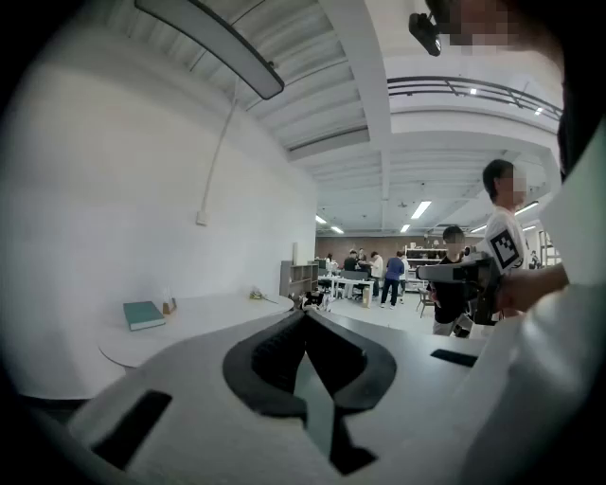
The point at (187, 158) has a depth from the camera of 0.80 m.
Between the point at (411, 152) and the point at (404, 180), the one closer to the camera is the point at (411, 152).
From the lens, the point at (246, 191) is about 1.31 m away.
